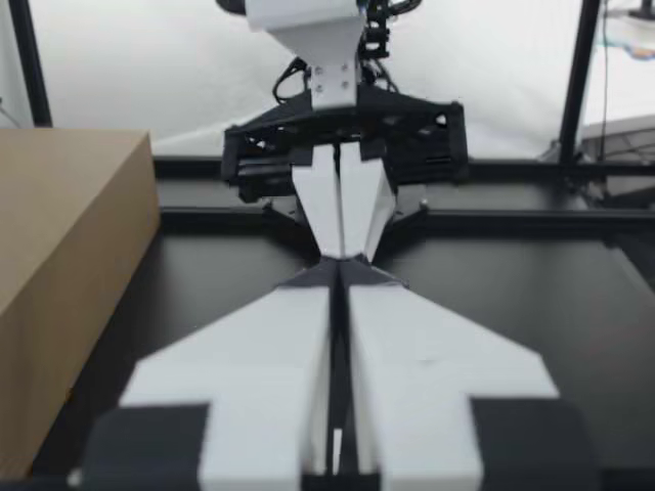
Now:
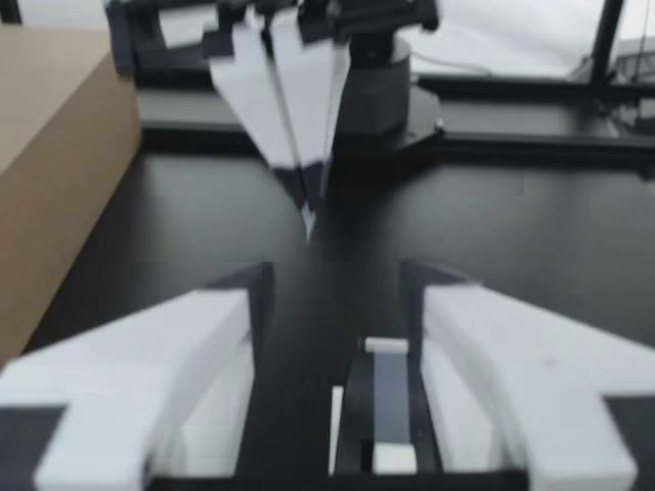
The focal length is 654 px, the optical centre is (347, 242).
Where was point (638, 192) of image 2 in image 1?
[604, 258]
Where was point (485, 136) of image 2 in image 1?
[466, 212]
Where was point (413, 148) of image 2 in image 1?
[400, 224]
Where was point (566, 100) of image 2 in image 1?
[539, 179]
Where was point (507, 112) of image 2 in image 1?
[485, 190]
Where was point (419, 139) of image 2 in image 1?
[405, 216]
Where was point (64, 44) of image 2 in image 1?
[95, 142]
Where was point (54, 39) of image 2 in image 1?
[86, 138]
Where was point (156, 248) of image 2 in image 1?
[175, 317]
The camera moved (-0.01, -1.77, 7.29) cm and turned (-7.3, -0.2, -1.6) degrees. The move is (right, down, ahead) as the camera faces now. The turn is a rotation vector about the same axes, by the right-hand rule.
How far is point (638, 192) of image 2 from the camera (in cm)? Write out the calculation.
Same point in image 1: (604, 258)
Lens distortion: small
Corrected for the turn = (604, 258) rotated by (7.3, 0.2, 1.6) degrees = (608, 182)
Shift in x = 608 - 638 = -30 px
Pixels from centre = 608 - 347 = 261 px
Depth = (focal length * move right - pixels from centre * move ahead) / shift = (654 * (-0.01) - 261 * 7.29) / (-30) = (-6.54 - 1902.69) / (-30) = -1909.23 / (-30) = 63.6 cm
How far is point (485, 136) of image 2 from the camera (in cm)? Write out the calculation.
Same point in image 1: (466, 212)
Lens distortion: small
Corrected for the turn = (466, 212) rotated by (7.3, 0.2, 1.6) degrees = (472, 131)
Shift in x = 472 - 485 = -13 px
Pixels from centre = 472 - 347 = 125 px
Depth = (focal length * move right - pixels from centre * move ahead) / shift = (654 * (-0.01) - 125 * 7.29) / (-13) = (-6.54 - 911.25) / (-13) = -917.79 / (-13) = 70.6 cm
